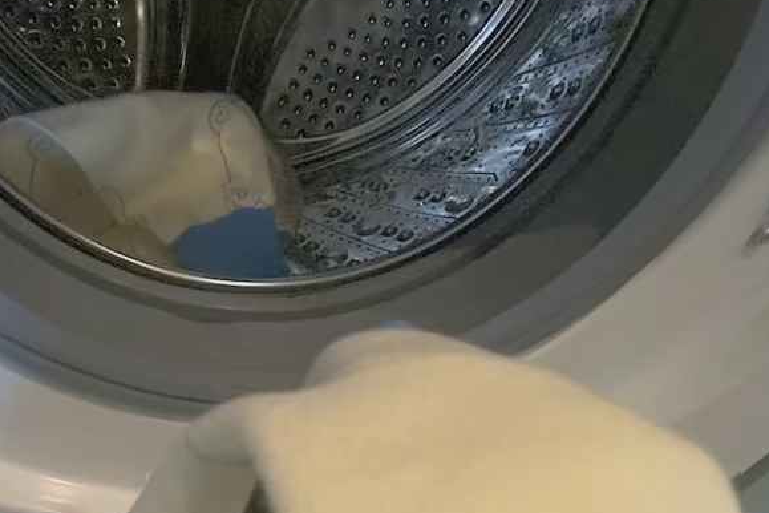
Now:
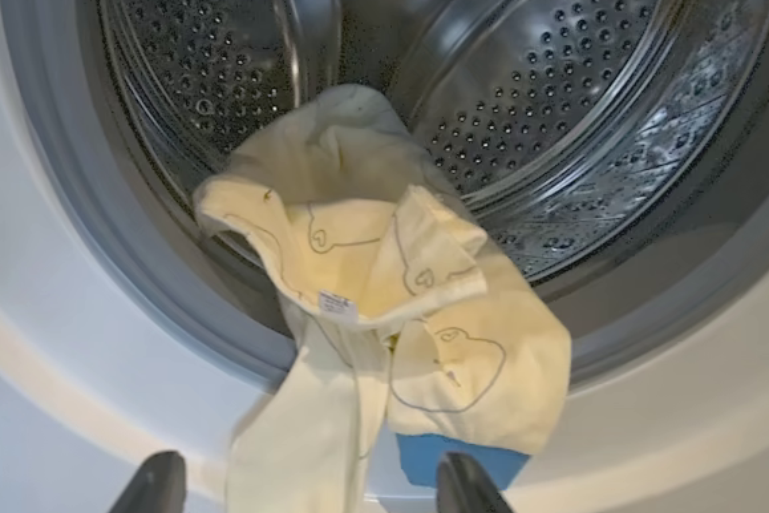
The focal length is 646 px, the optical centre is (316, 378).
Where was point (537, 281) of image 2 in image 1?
[398, 265]
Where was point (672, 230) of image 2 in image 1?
[537, 225]
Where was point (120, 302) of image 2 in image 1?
out of view
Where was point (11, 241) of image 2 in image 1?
out of view
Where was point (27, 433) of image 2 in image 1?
out of view
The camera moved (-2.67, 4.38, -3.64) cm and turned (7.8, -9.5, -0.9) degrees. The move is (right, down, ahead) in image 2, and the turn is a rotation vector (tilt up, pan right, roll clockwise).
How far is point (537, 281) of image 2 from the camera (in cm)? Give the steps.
Same point in image 1: (398, 265)
Lens distortion: small
Without the rotation = (398, 265) rotated by (-7.8, 9.5, 0.9) degrees = (509, 354)
Disparity in y = 354 − 281 = 73 px
Pixels from centre = 354 − 378 = -24 px
Depth = (focal length × move down − pixels from centre × move ahead) ÷ disparity = (646 × 4.38 − (-24) × (-3.64)) ÷ 73 = (2829.48 − 87.36) ÷ 73 = 2742.12 ÷ 73 = 37.6 cm
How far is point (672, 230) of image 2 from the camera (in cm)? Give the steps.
Same point in image 1: (537, 225)
Lens distortion: small
Without the rotation = (537, 225) rotated by (-7.8, 9.5, 0.9) degrees = (660, 312)
Disparity in y = 312 − 230 = 82 px
Pixels from centre = 312 − 378 = -66 px
Depth = (focal length × move down − pixels from centre × move ahead) ÷ disparity = (646 × 4.38 − (-66) × (-3.64)) ÷ 82 = (2829.48 − 240.24) ÷ 82 = 2589.24 ÷ 82 = 31.6 cm
